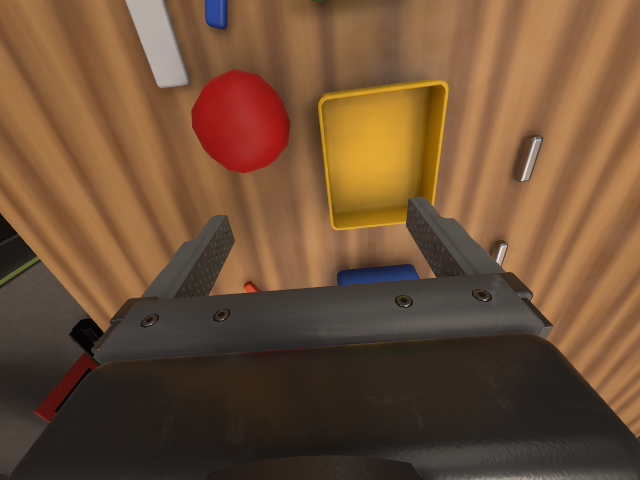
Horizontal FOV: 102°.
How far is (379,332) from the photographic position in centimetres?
6.3

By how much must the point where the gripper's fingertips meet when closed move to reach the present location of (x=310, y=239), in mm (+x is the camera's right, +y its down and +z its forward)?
(-10, 12, 148)

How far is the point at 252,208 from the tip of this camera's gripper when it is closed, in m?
0.147

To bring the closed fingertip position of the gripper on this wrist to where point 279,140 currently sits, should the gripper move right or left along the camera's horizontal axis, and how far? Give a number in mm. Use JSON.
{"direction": "left", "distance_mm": 29}

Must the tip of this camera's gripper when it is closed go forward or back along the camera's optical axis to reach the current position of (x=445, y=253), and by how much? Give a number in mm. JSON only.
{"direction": "back", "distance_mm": 52}

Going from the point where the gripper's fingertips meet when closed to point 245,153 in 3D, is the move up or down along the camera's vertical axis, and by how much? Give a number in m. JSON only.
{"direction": "up", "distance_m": 0.051}

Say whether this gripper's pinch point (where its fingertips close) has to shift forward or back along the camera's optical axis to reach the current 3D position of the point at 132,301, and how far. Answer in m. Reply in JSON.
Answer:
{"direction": "back", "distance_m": 0.069}

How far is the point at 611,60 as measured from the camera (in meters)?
0.218

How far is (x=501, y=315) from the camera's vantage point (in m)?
0.064

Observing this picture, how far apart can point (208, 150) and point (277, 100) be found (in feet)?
0.210

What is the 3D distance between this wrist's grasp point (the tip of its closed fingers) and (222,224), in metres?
0.057

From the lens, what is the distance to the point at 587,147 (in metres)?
0.255

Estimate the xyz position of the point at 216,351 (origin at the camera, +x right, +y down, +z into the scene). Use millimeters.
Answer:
(-26, 28, 64)

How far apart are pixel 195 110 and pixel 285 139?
2.59 inches

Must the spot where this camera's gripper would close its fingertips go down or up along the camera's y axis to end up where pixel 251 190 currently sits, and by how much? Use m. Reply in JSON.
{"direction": "up", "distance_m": 0.041}

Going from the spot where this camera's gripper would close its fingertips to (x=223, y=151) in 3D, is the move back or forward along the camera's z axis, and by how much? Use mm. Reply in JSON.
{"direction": "forward", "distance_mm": 25}

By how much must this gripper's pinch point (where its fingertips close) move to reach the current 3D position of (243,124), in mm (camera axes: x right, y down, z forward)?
(-51, -67, 14)

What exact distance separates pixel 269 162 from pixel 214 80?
0.214 feet

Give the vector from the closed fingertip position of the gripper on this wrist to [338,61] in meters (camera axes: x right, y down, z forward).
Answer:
(0.017, -0.137, 0.053)

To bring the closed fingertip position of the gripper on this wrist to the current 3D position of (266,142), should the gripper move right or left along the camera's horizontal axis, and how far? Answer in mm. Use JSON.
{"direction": "left", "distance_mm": 38}
